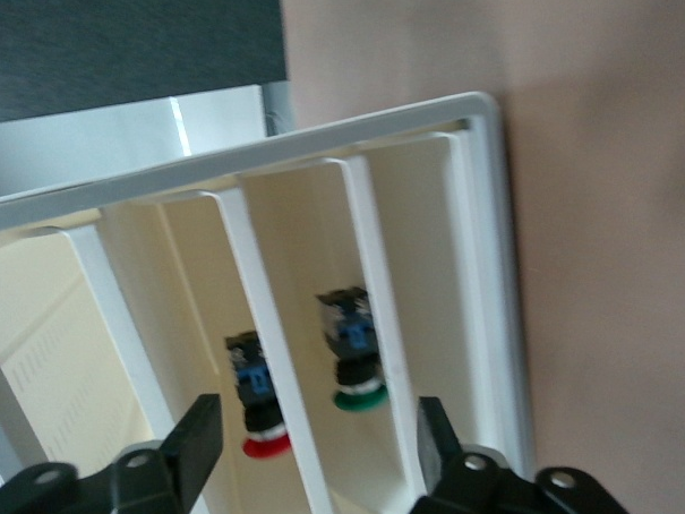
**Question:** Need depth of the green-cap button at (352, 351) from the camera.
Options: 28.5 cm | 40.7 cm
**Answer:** 28.5 cm

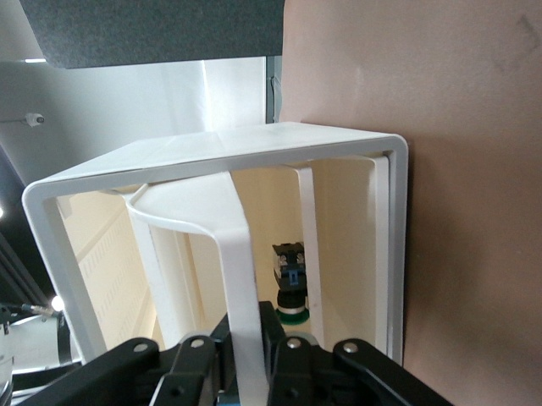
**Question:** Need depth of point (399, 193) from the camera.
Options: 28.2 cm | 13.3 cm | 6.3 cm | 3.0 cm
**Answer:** 28.2 cm

